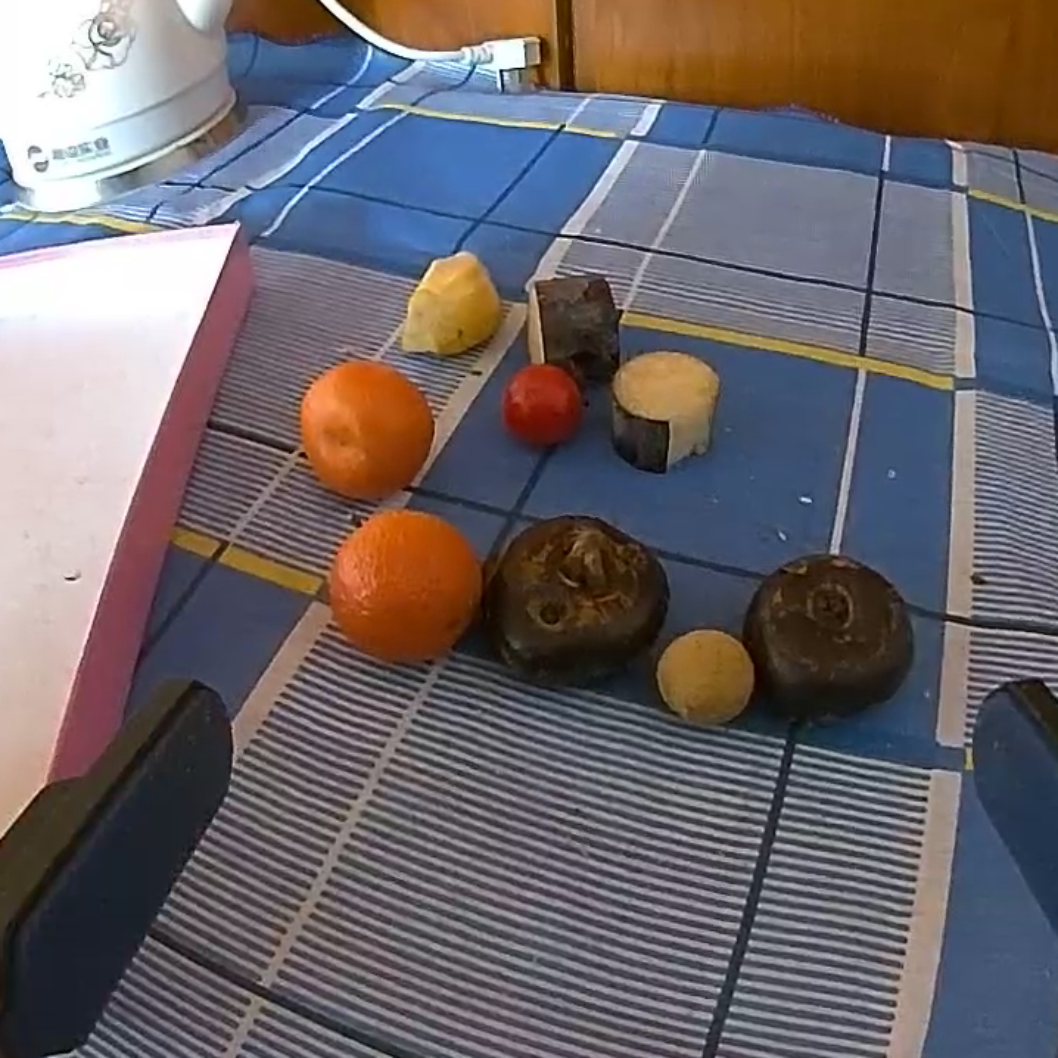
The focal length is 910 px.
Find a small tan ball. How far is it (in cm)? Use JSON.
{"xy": [705, 672], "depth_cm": 21.1}
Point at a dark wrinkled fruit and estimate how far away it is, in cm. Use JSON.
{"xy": [573, 606], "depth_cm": 22.2}
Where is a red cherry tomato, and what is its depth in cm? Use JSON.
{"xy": [541, 400], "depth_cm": 28.9}
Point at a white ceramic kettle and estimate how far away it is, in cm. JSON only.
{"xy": [99, 67], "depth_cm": 40.1}
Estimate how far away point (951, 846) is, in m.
0.19
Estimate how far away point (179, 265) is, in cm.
34.6
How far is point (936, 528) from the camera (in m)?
0.27
